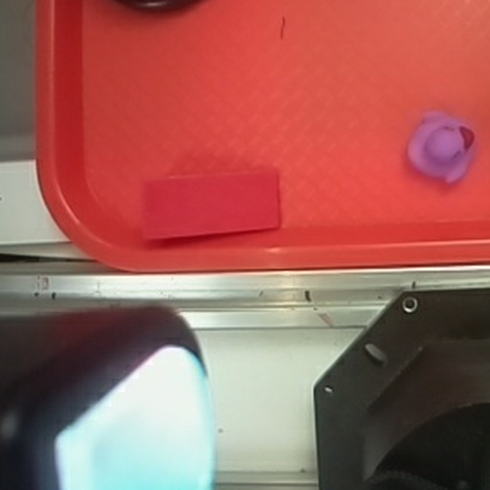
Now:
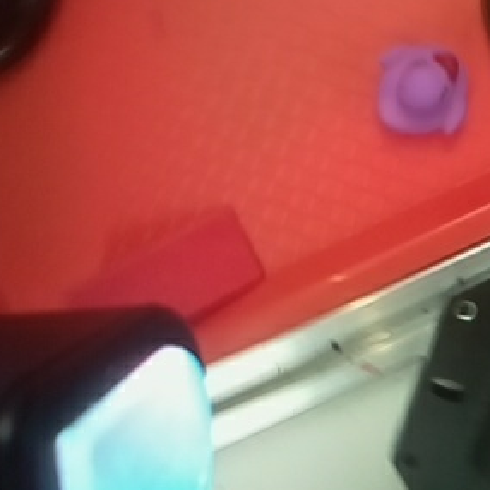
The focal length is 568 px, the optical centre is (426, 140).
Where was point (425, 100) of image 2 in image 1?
[442, 154]
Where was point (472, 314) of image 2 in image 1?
[413, 308]
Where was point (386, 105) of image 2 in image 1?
[414, 146]
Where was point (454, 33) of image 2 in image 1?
[479, 118]
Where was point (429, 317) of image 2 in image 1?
[380, 302]
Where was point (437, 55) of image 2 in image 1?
[462, 128]
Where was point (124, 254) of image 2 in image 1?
[187, 173]
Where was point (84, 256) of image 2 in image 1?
[158, 162]
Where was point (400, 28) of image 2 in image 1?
[443, 98]
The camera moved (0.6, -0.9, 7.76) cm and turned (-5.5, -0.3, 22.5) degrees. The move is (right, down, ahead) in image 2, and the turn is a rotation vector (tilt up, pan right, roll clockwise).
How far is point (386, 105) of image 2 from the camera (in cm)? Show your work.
In image 1: (414, 146)
Lens distortion: small
With the camera's turn undone = (414, 146) rotated by (5.5, 0.3, -22.5) degrees = (409, 96)
Parallax in x = 409 - 386 = 23 px
Pixels from centre = 409 - 426 = -17 px
Depth = (focal length * move right - pixels from centre * move ahead) / parallax = (568 * 0.6 - (-17) * 7.76) / 23 = (340.8 - (-131.92)) / 23 = 472.72 / 23 = 20.6 cm
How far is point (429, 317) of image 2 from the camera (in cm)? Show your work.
In image 1: (380, 302)
Lens distortion: small
With the camera's turn undone = (380, 302) rotated by (5.5, 0.3, -22.5) degrees = (437, 250)
Parallax in y = 250 - 317 = -67 px
Pixels from centre = 250 - 140 = 110 px
Depth = (focal length * move down - pixels from centre * move ahead) / parallax = (568 * (-0.9) - 110 * 7.76) / (-67) = (-511.2 - 853.6) / (-67) = -1364.8 / (-67) = 20.4 cm
